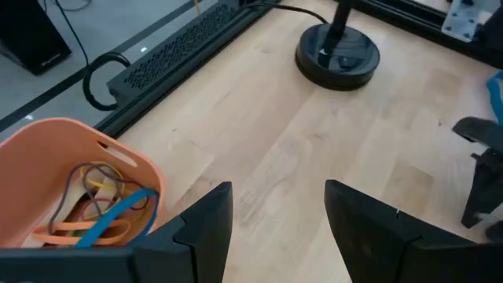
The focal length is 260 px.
Query: Left or right: which way must the jaws travel to line up with the bin seen at (47, 157)?
Result: Confirmed: left.
Query: Tell me the distance between the camera and the bin seen at (47, 157).
Result: I'd say 23.8 cm.
